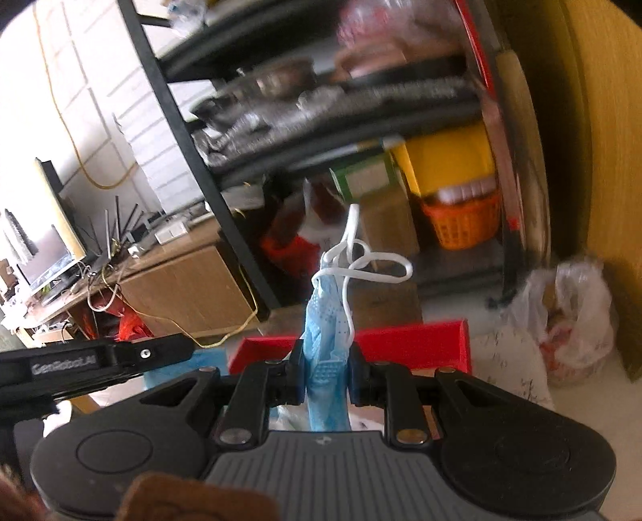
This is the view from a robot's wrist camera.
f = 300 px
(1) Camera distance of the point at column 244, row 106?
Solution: Looks like 46.1 cm.
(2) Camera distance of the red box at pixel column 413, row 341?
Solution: Looks like 31.4 cm.
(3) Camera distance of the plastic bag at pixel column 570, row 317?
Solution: Looks like 41.5 cm.
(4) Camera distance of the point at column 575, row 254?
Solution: Looks like 56.1 cm.
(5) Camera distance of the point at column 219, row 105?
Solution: Looks like 42.1 cm.
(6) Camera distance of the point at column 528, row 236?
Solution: Looks like 53.2 cm.
